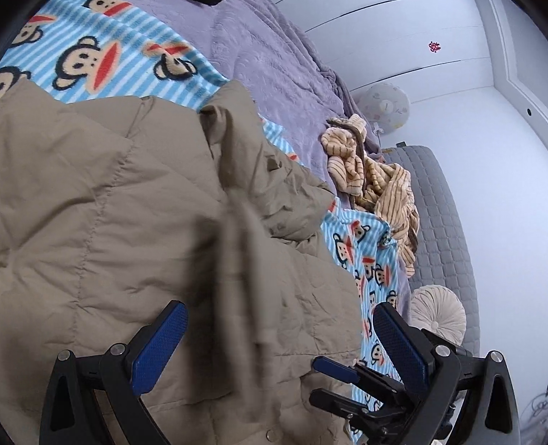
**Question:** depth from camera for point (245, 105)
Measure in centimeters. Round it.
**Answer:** 21 cm

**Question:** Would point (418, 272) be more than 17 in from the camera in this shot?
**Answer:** yes

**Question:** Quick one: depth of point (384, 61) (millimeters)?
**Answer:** 1471 mm

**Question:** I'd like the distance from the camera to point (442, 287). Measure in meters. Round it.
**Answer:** 0.76 m

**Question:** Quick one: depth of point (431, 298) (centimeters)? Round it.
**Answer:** 75 cm

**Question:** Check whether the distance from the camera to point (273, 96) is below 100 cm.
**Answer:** yes

